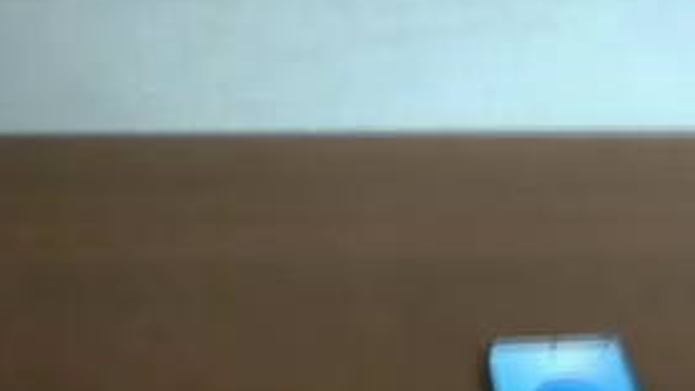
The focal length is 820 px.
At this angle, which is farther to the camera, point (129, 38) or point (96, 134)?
point (96, 134)

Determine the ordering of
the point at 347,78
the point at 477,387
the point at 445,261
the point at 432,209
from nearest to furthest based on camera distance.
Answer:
the point at 477,387 → the point at 445,261 → the point at 432,209 → the point at 347,78

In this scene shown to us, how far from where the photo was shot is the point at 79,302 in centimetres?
48.7

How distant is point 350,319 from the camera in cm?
47.3

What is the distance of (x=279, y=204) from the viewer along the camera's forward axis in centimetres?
56.1

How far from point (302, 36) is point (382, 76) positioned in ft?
0.221

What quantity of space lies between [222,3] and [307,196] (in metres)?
0.149

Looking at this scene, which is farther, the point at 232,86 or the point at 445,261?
the point at 232,86

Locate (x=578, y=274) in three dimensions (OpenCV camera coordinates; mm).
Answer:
(144, 49, 501)

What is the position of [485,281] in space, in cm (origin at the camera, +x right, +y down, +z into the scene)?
(8.5, 5.3, 49.8)

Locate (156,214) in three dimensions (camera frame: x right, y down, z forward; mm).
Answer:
(-126, 12, 554)

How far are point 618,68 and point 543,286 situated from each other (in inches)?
8.22

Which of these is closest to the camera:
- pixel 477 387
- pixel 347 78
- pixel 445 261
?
pixel 477 387

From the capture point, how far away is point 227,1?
0.576 meters

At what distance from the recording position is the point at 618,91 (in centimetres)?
61.8

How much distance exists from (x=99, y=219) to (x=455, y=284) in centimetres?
23.8

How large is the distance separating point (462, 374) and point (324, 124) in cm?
26.0

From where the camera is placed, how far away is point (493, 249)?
1.714 ft

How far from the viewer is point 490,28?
1.928ft

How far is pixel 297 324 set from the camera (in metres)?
0.470

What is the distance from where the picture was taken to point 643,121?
0.634 meters

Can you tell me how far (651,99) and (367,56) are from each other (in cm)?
22.5
